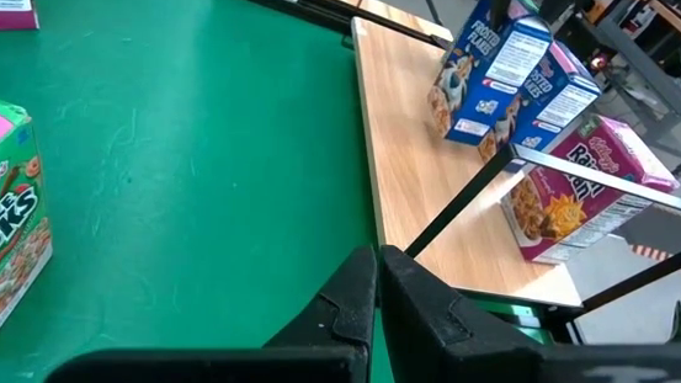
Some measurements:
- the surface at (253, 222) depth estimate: 33 cm
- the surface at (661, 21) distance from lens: 302 cm
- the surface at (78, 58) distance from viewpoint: 37 cm
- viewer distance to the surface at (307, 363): 3 cm
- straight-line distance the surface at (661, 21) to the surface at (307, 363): 408 cm
